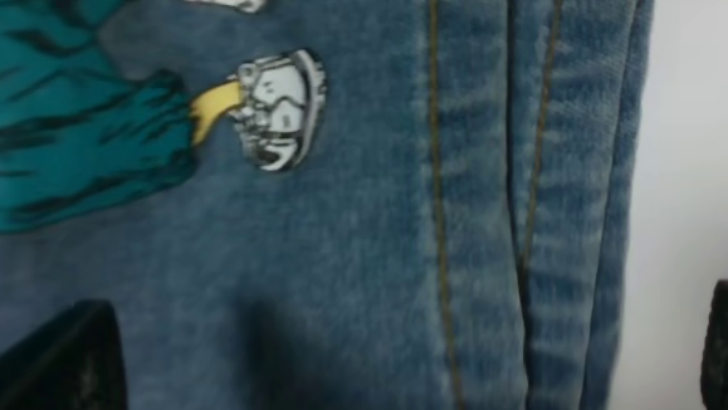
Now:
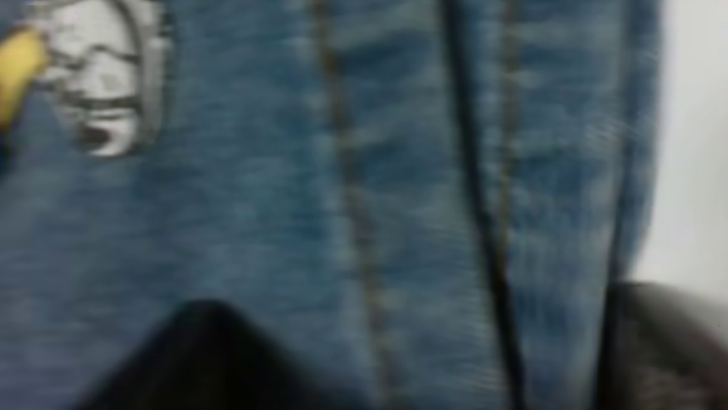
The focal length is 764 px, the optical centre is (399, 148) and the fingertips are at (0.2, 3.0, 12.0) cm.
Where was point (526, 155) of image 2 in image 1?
[547, 186]
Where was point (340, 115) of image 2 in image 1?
[438, 152]
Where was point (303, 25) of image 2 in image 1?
[423, 93]
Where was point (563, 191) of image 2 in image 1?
[572, 210]
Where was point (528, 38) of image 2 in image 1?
[558, 110]
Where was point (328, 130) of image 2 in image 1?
[427, 162]
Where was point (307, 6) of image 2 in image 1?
[427, 81]
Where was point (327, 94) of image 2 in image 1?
[431, 138]
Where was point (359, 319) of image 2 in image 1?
[433, 291]
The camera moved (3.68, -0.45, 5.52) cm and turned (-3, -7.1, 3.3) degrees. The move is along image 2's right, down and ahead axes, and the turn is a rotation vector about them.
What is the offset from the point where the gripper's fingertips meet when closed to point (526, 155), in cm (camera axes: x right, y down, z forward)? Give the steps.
Match in image 1: (547, 186)
Lens distortion: small
With the camera's turn undone = (547, 186) rotated by (3, 7.1, -3.3) degrees = (649, 135)
Parallax in x = 649 − 526 = 123 px
Pixels from centre = 649 − 399 = 250 px
Depth = (focal length × move right − pixels from centre × move ahead) ÷ parallax = (764 × 3.68 − 250 × 5.52) ÷ 123 = (2811.52 − 1380) ÷ 123 = 1431.52 ÷ 123 = 11.6 cm
Right of the camera = (x − centre x) × depth ÷ focal length = (526 − 399) × 11.6 ÷ 764 = 1.9 cm
Down from the camera = (y − centre y) × depth ÷ focal length = (155 − 148) × 11.6 ÷ 764 = 0.1 cm
Offset = (right, down, depth) − fingertips = (1.9, 0.1, 11.6) − (0.2, 3.0, 12.0) = (1.7, -2.9, -0.4) cm
Would the fingertips close on that exact spot? no
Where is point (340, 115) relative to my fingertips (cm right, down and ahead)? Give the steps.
Match in image 1: (438, 152)
Lens distortion: small
With the camera's turn undone = (438, 152) rotated by (3, 7.1, -3.3) degrees = (533, 107)
Parallax in x = 533 − 340 = 193 px
Pixels from centre = 533 − 399 = 134 px
Depth = (focal length × move right − pixels from centre × move ahead) ÷ parallax = (764 × 3.68 − 134 × 5.52) ÷ 193 = (2811.52 − 739.68) ÷ 193 = 2071.84 ÷ 193 = 10.7 cm
Right of the camera = (x − centre x) × depth ÷ focal length = (340 − 399) × 10.7 ÷ 764 = -0.8 cm
Down from the camera = (y − centre y) × depth ÷ focal length = (115 − 148) × 10.7 ÷ 764 = -0.5 cm
Offset = (right, down, depth) − fingertips = (-0.8, -0.5, 10.7) − (0.2, 3.0, 12.0) = (-1.0, -3.5, -1.3) cm
Would the fingertips close on that exact spot? no
